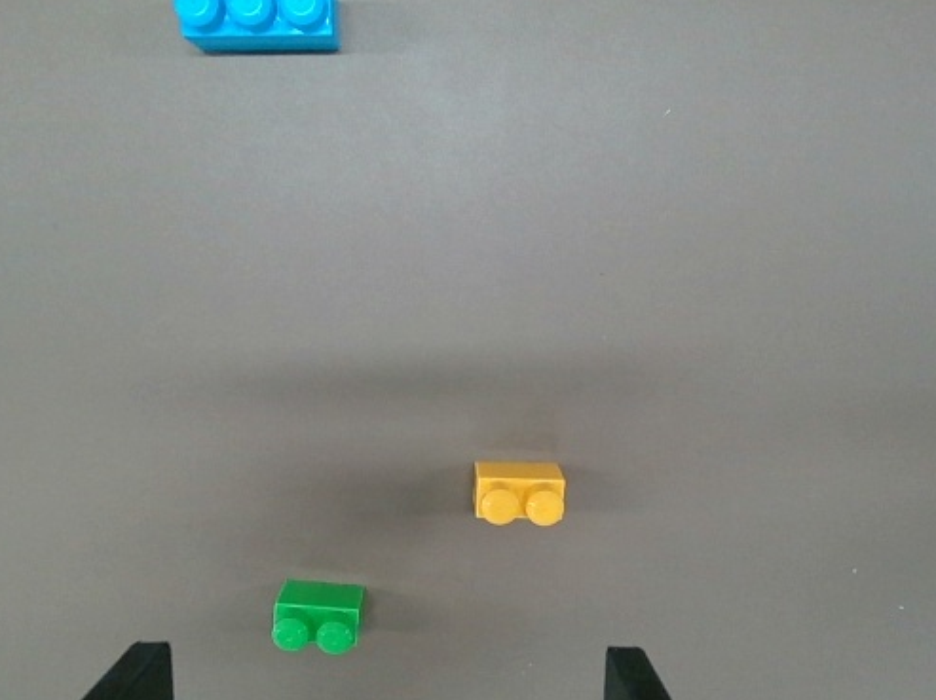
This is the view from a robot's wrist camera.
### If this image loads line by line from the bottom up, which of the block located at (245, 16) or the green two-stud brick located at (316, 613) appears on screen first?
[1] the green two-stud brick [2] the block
[1] the green two-stud brick

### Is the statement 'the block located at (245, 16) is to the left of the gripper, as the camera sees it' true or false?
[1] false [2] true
[2] true

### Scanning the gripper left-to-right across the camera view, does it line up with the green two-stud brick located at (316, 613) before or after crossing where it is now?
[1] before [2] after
[1] before

